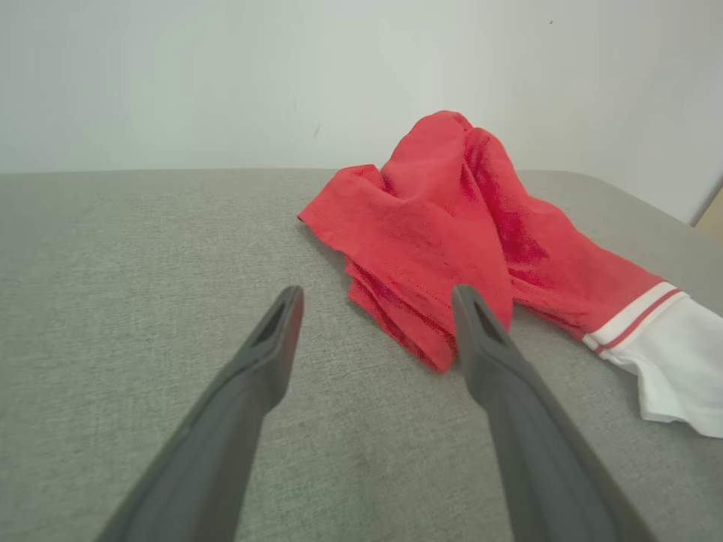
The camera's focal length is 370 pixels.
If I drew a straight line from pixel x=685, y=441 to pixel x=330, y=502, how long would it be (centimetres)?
The estimated distance from pixel x=330, y=502 to pixel x=685, y=441 is 20.7 cm.
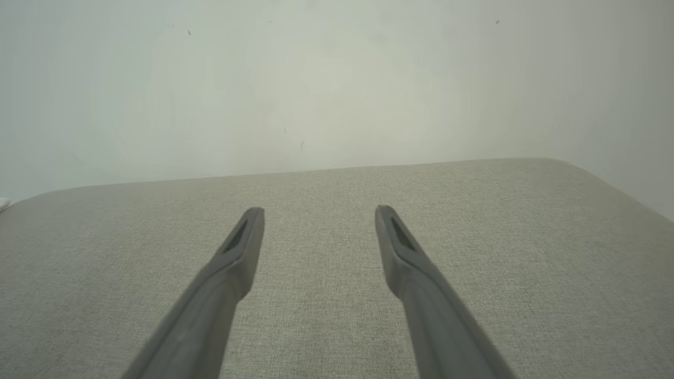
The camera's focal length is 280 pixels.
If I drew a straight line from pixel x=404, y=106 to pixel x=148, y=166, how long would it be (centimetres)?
The estimated distance from pixel x=148, y=166 to pixel x=404, y=106 is 62.9 cm.
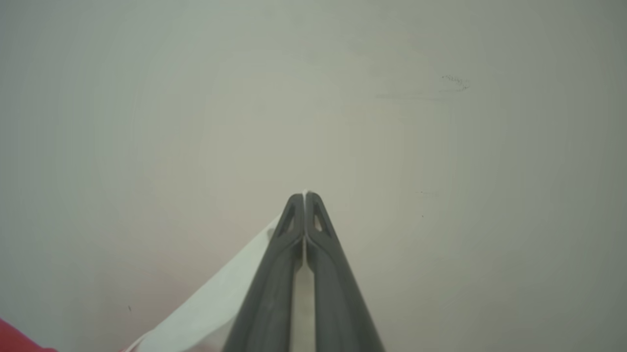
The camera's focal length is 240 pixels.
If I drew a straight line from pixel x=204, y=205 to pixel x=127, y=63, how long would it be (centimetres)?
The estimated distance from pixel x=127, y=63 to pixel x=204, y=205 is 28.7 cm.
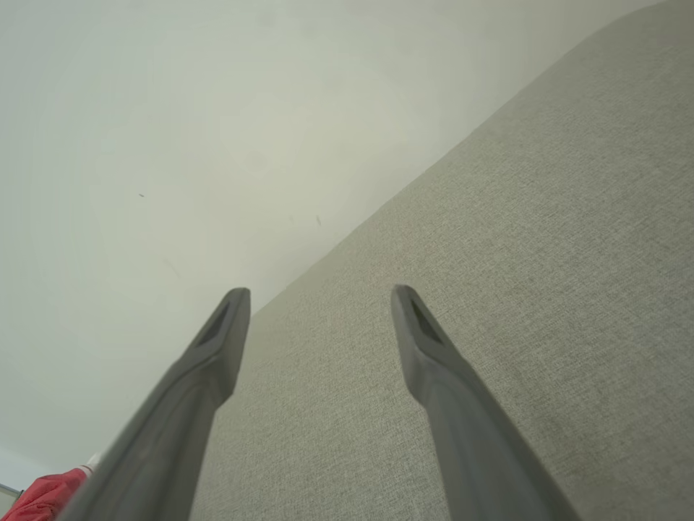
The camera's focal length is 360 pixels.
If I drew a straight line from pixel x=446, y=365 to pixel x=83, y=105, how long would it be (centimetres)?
The estimated distance from pixel x=83, y=105 to pixel x=446, y=365 is 69.1 cm.
